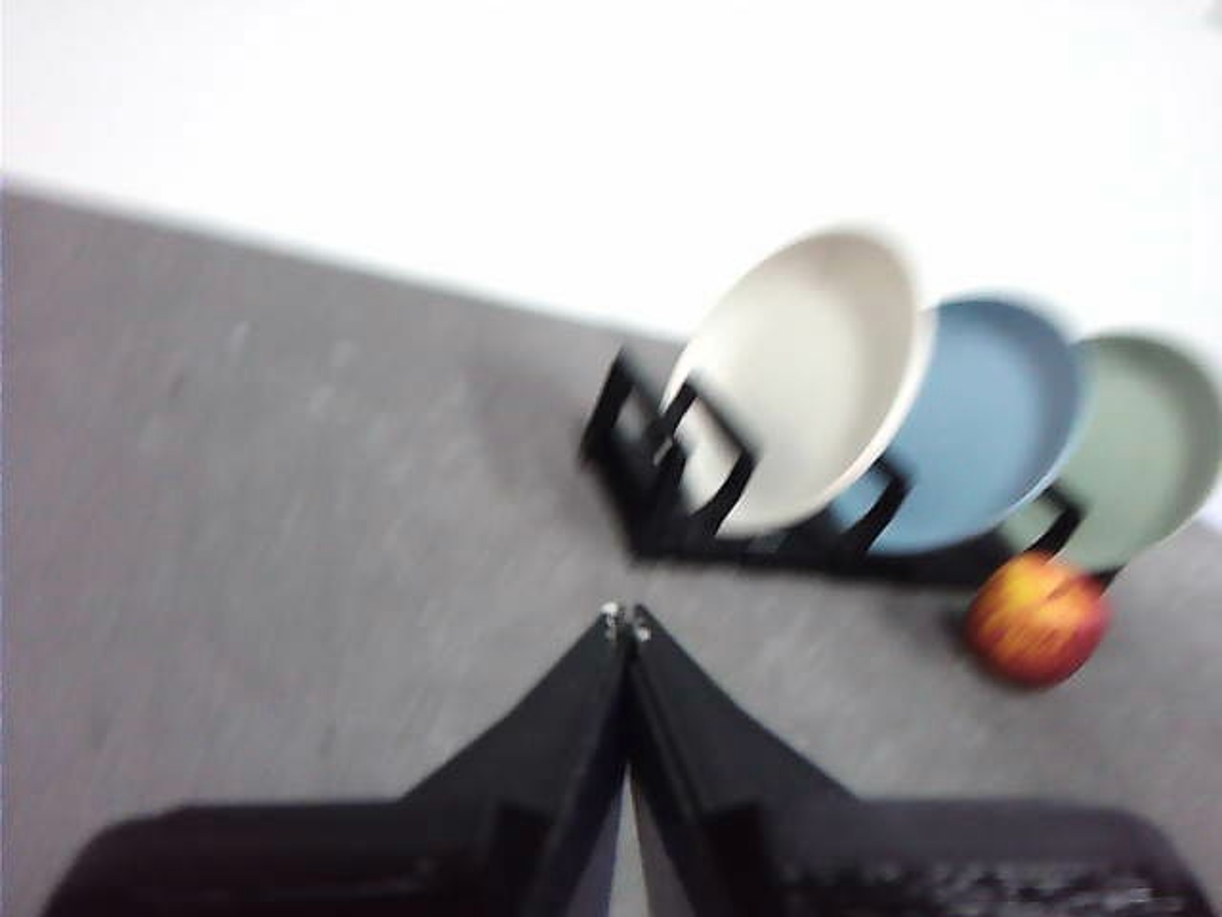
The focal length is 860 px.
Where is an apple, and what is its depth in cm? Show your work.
Pixel: (1037, 619)
Edges: (1008, 678), (1065, 565)
Apparent size = sqrt((1065 - 1008)^2 + (678 - 565)^2) = 127 px
Physical size: about 7.7 cm
Distance = focal length * physical size / apparent size = 860 * 7.7 / 127 = 52.1 cm
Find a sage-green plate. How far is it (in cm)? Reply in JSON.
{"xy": [1138, 472], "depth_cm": 64.7}
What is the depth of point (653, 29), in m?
0.74
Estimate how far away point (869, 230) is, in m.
0.52
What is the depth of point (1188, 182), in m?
1.00
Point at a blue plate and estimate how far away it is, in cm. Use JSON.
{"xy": [982, 444], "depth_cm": 57.9}
